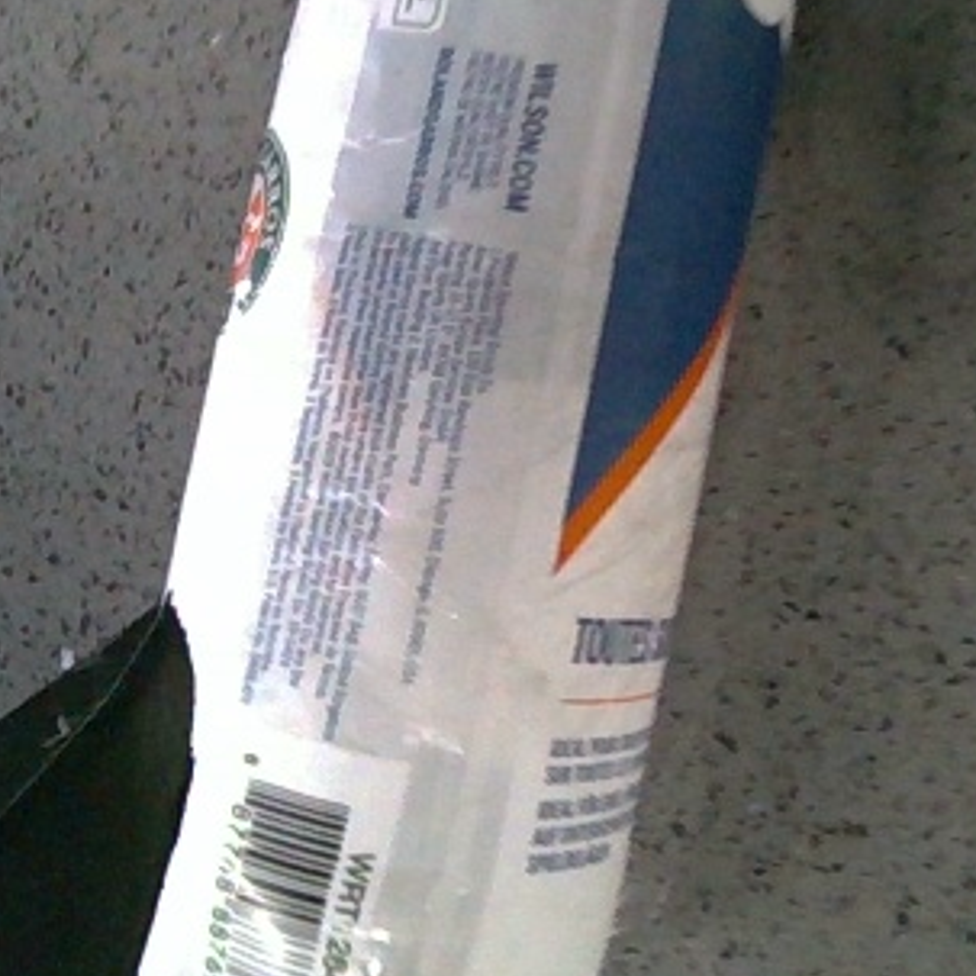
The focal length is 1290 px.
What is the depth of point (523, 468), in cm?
15.6
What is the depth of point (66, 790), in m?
0.080
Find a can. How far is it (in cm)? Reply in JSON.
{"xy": [465, 381], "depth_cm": 15.5}
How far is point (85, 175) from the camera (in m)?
0.258
